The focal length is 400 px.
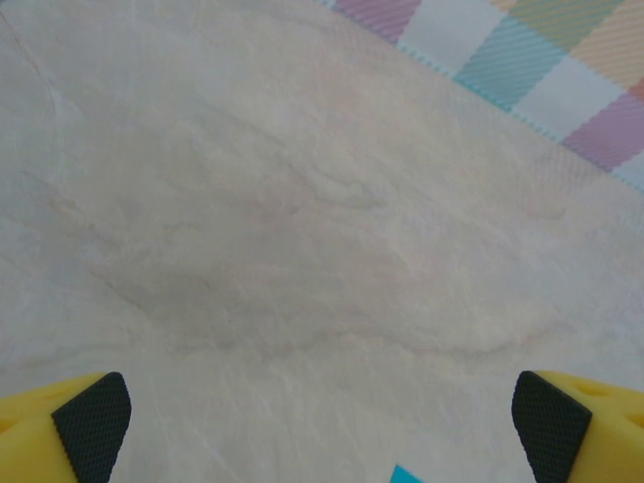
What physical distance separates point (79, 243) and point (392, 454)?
229 mm

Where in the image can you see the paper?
[406, 475]

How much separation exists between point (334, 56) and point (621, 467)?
1.369ft

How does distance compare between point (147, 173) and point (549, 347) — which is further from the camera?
point (549, 347)

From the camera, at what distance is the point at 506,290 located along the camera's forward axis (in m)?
0.35

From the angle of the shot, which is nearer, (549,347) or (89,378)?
(89,378)

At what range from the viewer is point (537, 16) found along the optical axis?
419mm

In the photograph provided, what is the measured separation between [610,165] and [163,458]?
2.017ft

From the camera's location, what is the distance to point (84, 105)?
27.4cm

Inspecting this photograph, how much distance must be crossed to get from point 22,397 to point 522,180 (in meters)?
0.47

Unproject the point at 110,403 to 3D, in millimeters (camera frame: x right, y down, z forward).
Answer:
(-45, 35, 86)

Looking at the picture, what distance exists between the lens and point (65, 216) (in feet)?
0.77

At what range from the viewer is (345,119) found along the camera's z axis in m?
0.37

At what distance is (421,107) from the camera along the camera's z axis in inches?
16.77

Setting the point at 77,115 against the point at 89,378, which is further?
the point at 77,115

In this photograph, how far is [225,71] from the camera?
34.1 centimetres

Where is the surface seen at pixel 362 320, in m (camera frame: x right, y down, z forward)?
(0.033, 0.055, 0.279)

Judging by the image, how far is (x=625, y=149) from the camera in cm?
50.5
